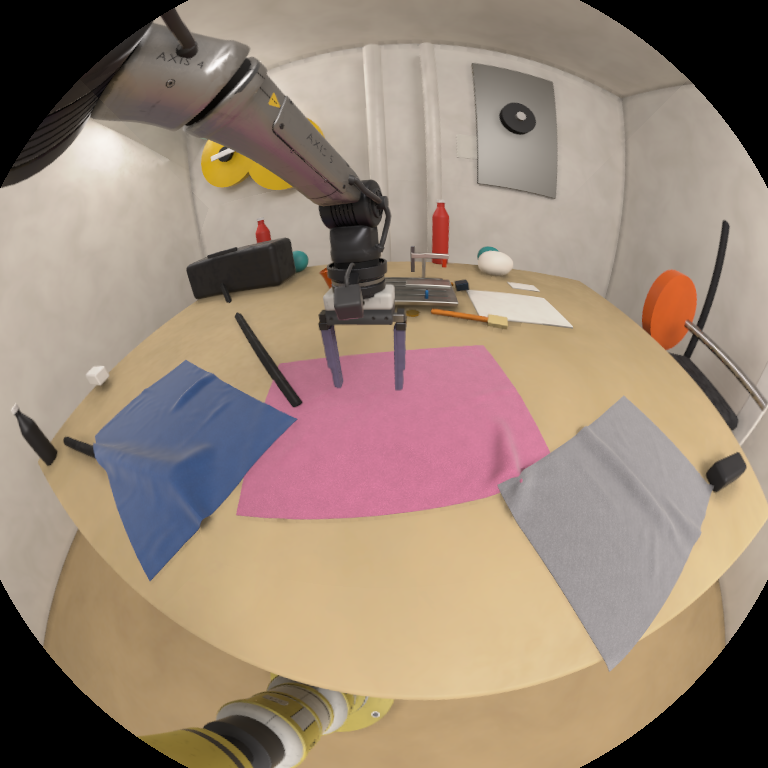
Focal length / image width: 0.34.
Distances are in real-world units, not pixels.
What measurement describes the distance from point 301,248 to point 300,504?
6.951 feet

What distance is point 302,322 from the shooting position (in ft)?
2.485

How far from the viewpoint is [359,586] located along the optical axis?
0.751 ft

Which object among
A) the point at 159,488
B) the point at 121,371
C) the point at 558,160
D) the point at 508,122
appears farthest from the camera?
the point at 558,160

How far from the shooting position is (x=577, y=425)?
1.266ft

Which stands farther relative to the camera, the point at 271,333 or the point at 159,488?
the point at 271,333

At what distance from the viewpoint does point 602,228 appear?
4.484 ft

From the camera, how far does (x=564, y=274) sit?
172.4cm

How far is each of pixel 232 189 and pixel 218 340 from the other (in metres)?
1.901

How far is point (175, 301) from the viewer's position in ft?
5.529

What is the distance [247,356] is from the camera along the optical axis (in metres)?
0.622

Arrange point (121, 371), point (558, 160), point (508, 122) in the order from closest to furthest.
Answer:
point (121, 371) < point (508, 122) < point (558, 160)

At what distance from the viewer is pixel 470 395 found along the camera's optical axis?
467mm

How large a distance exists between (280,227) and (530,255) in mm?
2068

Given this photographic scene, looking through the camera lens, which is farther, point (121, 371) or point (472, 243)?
point (472, 243)

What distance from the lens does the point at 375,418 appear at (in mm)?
434

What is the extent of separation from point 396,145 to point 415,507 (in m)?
2.118

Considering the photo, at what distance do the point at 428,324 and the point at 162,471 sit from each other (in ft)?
2.310

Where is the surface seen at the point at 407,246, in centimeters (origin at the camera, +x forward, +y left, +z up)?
(181.8, -18.2, 106.7)

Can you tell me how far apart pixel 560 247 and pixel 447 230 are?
1250 millimetres

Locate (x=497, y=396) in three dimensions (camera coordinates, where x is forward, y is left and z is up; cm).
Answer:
(46.1, -21.5, -2.4)

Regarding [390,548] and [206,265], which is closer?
[390,548]

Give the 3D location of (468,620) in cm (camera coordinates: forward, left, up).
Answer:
(18.7, -9.1, -25.5)
